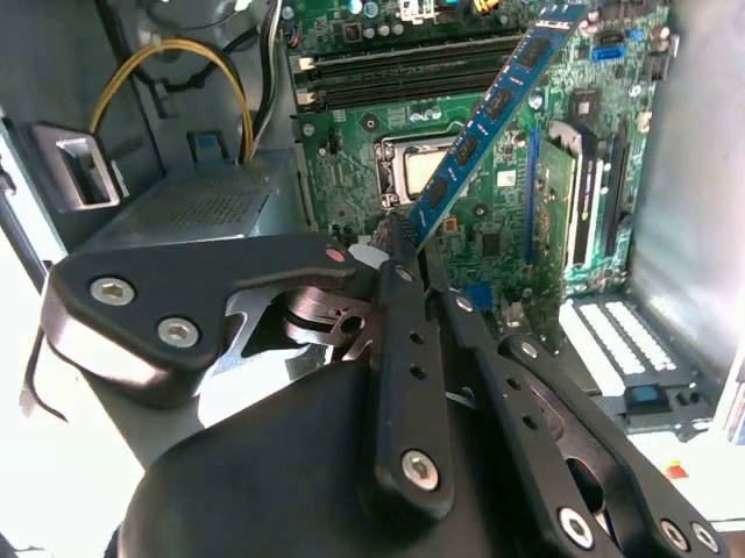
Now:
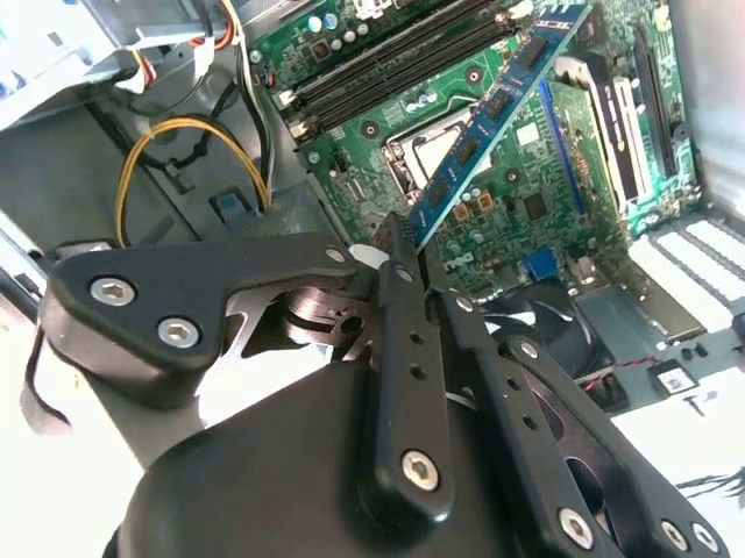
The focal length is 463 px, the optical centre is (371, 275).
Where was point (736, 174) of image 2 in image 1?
[657, 271]
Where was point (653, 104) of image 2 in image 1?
[614, 190]
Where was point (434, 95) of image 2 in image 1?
[439, 114]
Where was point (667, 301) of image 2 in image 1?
[576, 360]
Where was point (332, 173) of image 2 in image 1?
[321, 151]
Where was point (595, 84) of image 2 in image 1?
[582, 155]
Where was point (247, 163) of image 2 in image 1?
[244, 111]
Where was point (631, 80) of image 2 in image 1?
[605, 163]
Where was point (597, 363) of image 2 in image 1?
hidden
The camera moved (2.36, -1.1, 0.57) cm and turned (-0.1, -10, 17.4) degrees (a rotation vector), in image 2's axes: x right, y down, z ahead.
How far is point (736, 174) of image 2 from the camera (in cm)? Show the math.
Match in image 1: (657, 271)
Lens distortion: small
Without the rotation = (657, 271) rotated by (0.1, 10, -17.4) degrees = (765, 159)
Disparity in x = 765 - 736 = 29 px
Pixels from centre = 765 - 371 = 394 px
Depth = (focal length · move right - pixels from centre · move ahead) / disparity = (463 · 2.36 - 394 · 0.57) / 29 = (1092.68 - 224.58) / 29 = 868.1 / 29 = 29.9 cm
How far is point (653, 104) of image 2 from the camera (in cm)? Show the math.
Match in image 1: (614, 190)
Lens distortion: small
Without the rotation = (614, 190) rotated by (0.1, 10, -17.4) degrees = (684, 90)
Disparity in x = 684 - 653 = 31 px
Pixels from centre = 684 - 371 = 313 px
Depth = (focal length · move right - pixels from centre · move ahead) / disparity = (463 · 2.36 - 313 · 0.57) / 31 = (1092.68 - 178.41) / 31 = 914.27 / 31 = 29.5 cm
